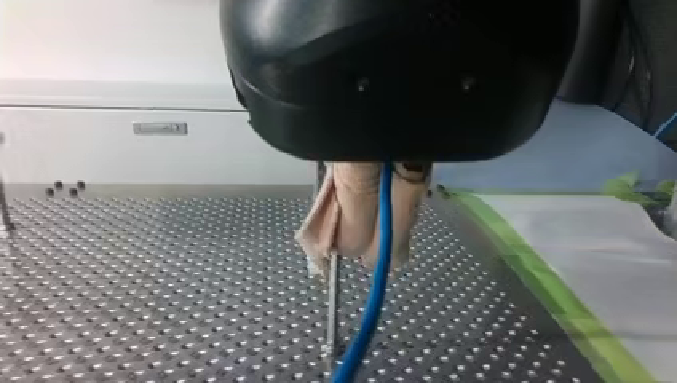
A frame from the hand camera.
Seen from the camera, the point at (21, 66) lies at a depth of 124.2 cm.
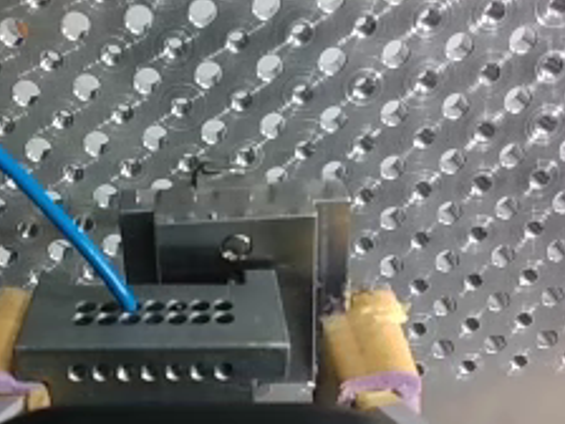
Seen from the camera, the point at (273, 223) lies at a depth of 12.3 cm.
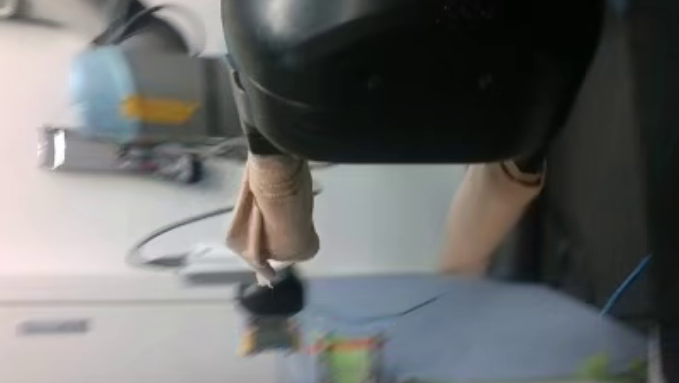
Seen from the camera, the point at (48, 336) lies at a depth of 95.2 cm.
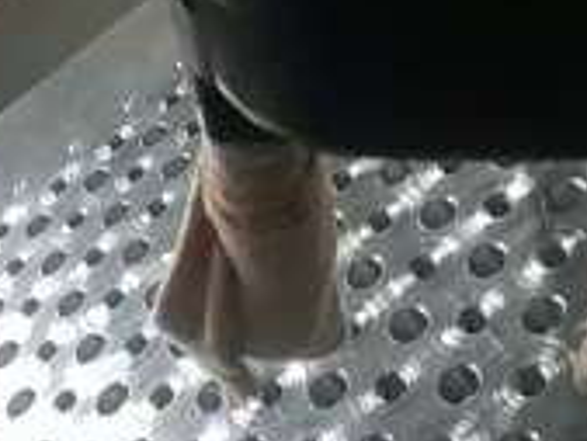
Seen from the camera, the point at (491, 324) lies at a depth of 19.2 cm.
